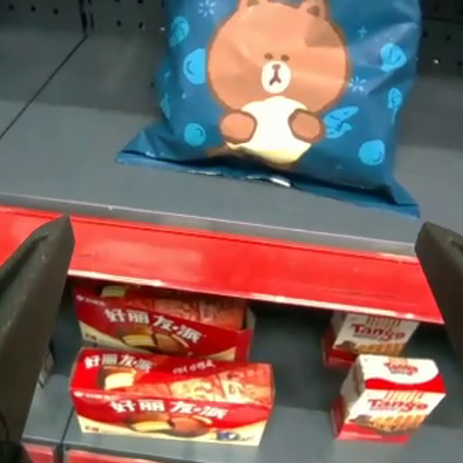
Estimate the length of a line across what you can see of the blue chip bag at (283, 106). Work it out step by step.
Physical span ≈ 16.0 cm
Edge pixels: (160, 105), (400, 107)
Apparent span = sqrt((400 - 160)^2 + (107 - 105)^2) = 240 px
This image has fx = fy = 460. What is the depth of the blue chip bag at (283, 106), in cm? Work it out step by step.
Depth = focal length * physical span / apparent span = 460 * 16.0 / 240 = 30.7 cm
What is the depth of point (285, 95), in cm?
28.4
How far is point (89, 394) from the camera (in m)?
0.537
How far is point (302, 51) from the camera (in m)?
0.280
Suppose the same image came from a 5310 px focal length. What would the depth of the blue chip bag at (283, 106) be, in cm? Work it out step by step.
Depth = focal length * physical span / apparent span = 5310 * 16.0 / 240 = 354.0 cm
